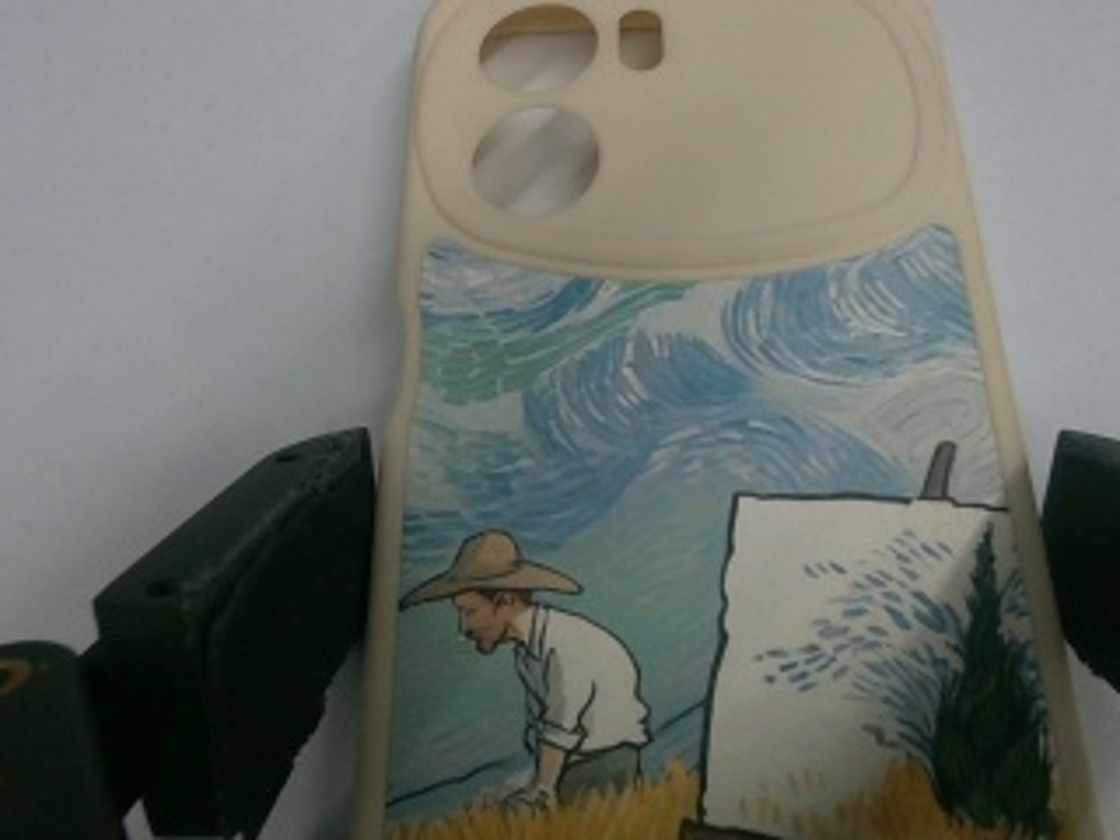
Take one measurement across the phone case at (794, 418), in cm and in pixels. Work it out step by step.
Actual span ≈ 7.3 cm
Edges: (393, 418), (1013, 418)
Apparent span = 1013 - 393 = 620 px
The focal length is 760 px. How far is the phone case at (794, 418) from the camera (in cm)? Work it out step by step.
Depth = focal length * actual span / apparent span = 760 * 7.3 / 620 = 8.9 cm
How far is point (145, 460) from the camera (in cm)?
10.9
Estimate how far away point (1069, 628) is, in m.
0.083
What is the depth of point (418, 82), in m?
0.121
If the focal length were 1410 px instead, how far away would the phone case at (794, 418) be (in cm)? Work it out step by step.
Depth = focal length * actual span / apparent span = 1410 * 7.3 / 620 = 16.6 cm
